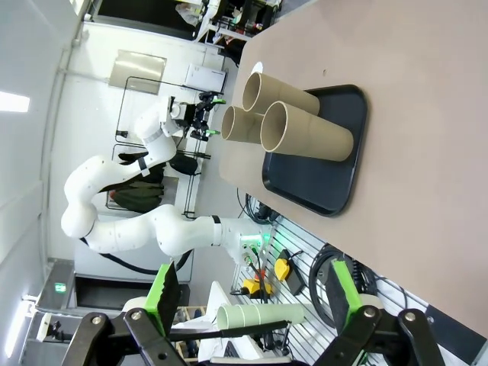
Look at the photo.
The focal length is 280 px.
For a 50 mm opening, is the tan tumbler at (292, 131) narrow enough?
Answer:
no
